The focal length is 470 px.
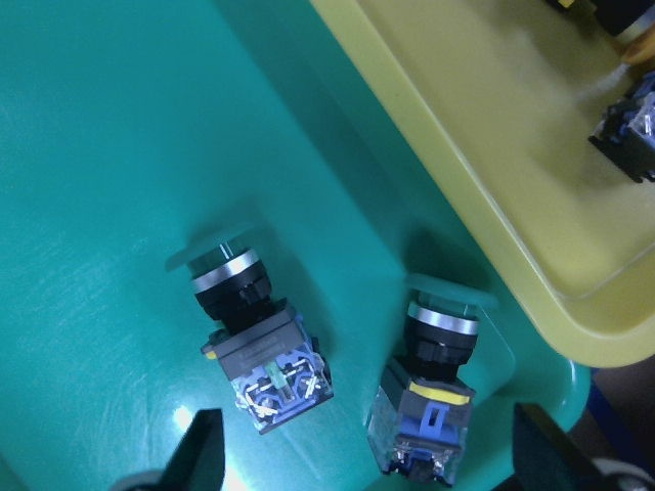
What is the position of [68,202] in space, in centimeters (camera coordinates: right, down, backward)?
(-11.2, -1.7, -20.0)

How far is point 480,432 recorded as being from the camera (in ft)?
0.682

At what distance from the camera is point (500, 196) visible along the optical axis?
0.212m

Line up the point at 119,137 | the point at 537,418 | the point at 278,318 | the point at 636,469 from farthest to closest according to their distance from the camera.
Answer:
the point at 636,469
the point at 119,137
the point at 278,318
the point at 537,418

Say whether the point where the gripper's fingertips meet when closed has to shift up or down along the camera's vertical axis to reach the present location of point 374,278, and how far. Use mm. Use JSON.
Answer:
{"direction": "up", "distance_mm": 44}

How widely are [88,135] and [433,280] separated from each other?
158 mm

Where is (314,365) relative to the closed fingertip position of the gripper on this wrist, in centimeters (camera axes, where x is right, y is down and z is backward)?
(-1.8, -1.2, -2.4)

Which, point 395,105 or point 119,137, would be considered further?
point 119,137

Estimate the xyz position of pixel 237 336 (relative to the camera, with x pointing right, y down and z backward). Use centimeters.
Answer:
(-3.6, 3.5, -17.8)

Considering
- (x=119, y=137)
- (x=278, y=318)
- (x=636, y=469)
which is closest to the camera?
(x=278, y=318)

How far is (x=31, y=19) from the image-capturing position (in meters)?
0.196

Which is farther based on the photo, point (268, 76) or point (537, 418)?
point (268, 76)

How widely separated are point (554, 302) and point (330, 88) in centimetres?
12.7

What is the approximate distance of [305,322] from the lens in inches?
8.23

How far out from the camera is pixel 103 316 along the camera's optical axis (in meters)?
0.203

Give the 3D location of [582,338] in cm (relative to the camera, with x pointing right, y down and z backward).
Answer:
(9.9, 3.8, -18.8)

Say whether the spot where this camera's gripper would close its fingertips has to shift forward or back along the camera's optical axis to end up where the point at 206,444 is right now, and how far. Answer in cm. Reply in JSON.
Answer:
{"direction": "back", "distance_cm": 3.4}

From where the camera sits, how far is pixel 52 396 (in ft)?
0.665

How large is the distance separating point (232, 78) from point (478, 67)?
0.108m

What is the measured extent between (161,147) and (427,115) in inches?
4.39

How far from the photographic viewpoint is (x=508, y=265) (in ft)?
0.606

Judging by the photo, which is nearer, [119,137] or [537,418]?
[537,418]

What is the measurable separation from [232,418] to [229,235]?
8.7 cm

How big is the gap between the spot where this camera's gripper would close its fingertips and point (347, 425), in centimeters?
5.8

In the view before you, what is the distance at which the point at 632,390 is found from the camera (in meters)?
0.222

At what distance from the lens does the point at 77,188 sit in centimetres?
20.0

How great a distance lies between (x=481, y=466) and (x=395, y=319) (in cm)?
7.0
